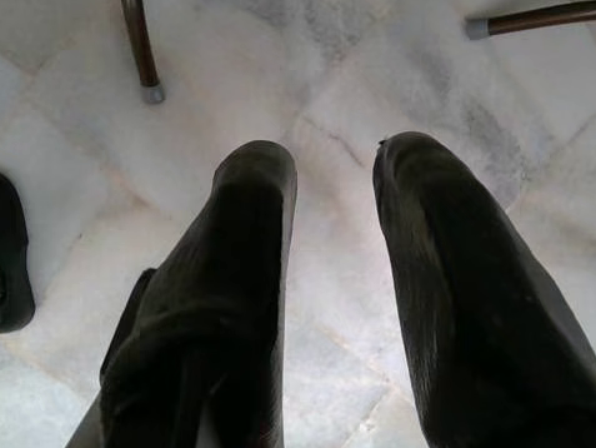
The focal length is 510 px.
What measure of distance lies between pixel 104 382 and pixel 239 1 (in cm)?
62.8

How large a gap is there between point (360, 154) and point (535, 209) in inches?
9.84

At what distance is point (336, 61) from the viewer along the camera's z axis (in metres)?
0.637

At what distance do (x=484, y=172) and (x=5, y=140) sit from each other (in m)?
0.608

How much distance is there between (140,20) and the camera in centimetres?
53.9

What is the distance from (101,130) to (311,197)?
274mm

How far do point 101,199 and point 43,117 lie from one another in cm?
12.3

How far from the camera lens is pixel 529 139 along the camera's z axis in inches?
25.76

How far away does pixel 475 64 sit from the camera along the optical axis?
0.644 meters

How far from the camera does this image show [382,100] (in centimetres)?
64.3

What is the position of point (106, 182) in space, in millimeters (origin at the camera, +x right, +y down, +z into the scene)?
(-238, -53, 632)

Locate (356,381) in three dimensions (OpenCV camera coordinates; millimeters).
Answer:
(78, 207, 671)

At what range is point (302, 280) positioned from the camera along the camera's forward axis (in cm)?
65.5

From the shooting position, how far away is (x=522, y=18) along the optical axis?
1.912 feet

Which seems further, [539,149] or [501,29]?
[539,149]

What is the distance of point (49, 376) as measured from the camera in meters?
0.652

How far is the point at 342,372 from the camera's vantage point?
26.35 inches

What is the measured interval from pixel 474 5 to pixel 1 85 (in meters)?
0.606

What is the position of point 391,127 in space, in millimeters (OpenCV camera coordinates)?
(121, -126, 641)
